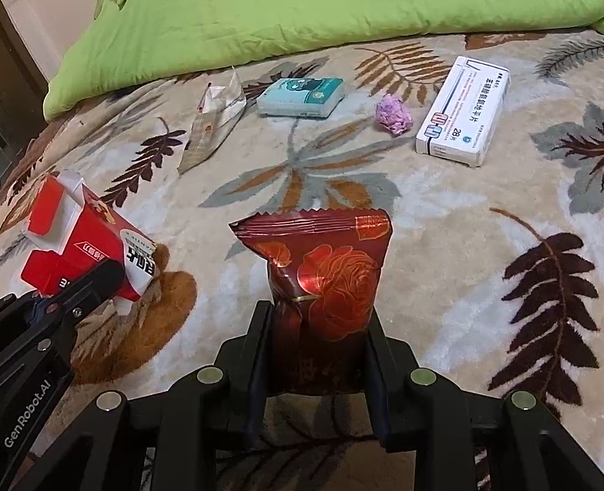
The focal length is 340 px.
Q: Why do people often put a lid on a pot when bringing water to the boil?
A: The lid traps heat and steam, so the water boils faster and uses less energy.
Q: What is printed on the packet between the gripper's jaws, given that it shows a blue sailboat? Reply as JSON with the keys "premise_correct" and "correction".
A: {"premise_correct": false, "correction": "The packet shows a reddish-orange flower, not a blue sailboat."}
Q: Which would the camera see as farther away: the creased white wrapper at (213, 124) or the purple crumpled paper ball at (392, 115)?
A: The more distant is the creased white wrapper.
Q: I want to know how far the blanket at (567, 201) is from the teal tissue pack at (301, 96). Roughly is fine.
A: Estimated: 24 cm.
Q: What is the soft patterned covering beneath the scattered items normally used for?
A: It is normally used to keep people warm and comfortable when resting or sleeping.
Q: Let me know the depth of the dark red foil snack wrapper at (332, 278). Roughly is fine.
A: It's roughly 9 cm from the lens.
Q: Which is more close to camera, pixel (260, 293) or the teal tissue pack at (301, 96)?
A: Pixel (260, 293), it seems.
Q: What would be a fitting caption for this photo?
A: A black gripper holds a shiny floral packet above a leaf-patterned blanket strewn with small items.
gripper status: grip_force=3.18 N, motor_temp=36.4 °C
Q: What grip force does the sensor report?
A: 3.18 N
